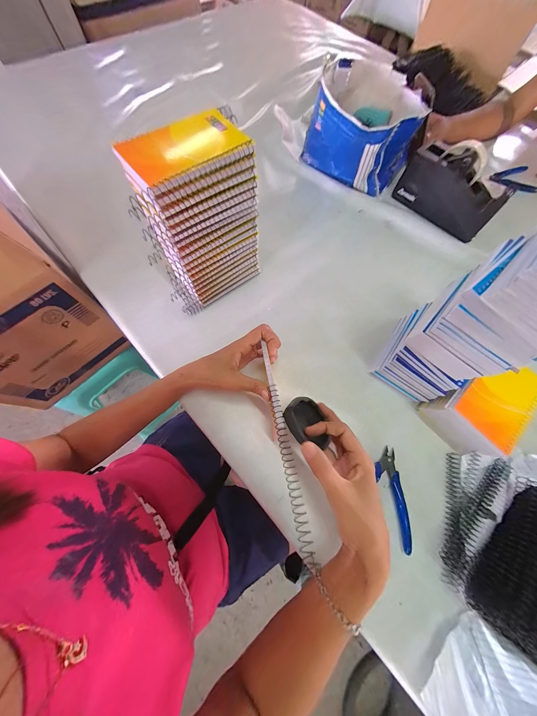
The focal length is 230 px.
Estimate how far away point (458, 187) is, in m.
0.451
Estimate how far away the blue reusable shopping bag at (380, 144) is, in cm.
51.9
